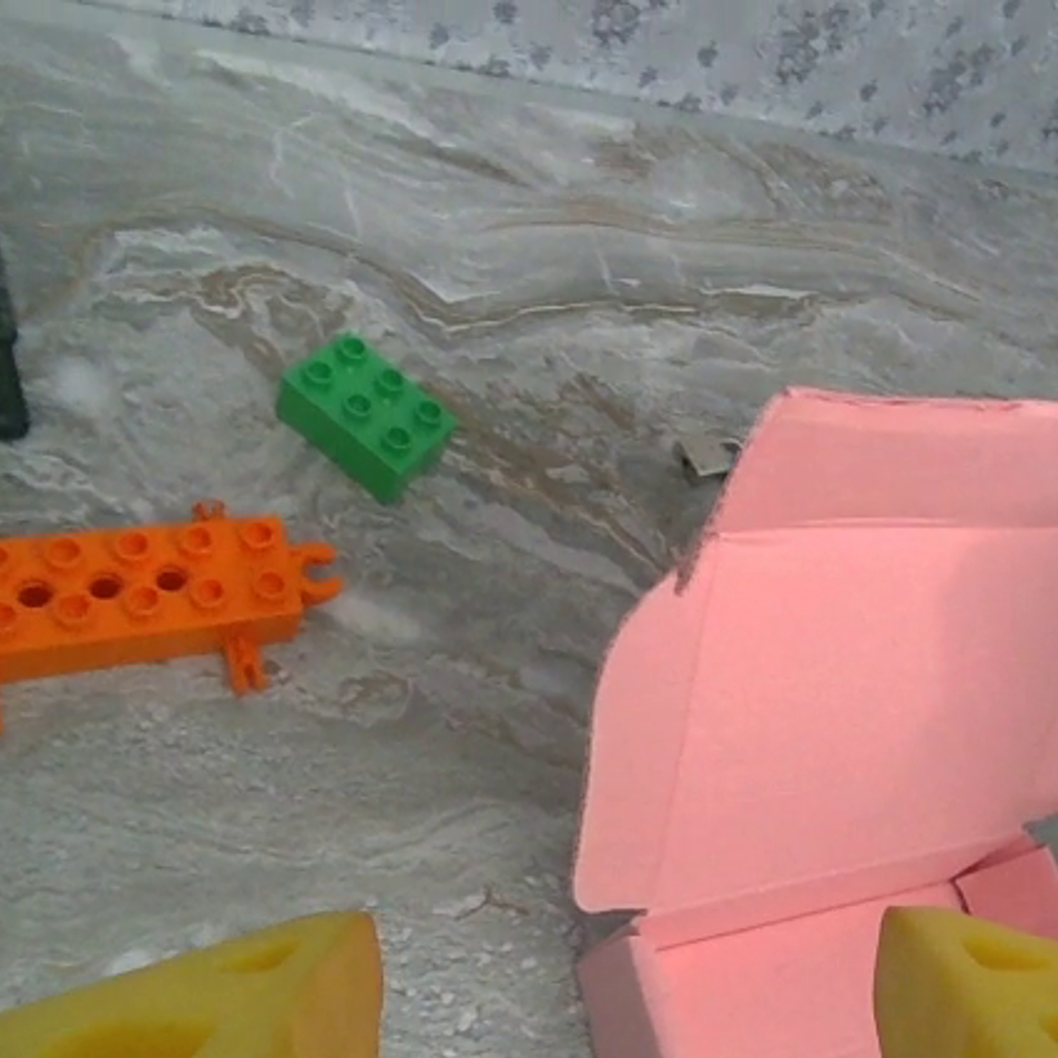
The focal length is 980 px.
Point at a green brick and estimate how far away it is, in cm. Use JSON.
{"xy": [367, 416], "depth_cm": 30.6}
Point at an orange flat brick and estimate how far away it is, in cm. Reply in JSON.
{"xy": [90, 598], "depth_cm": 24.7}
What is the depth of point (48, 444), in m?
0.282
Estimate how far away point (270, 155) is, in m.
0.370
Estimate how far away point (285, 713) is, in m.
0.274
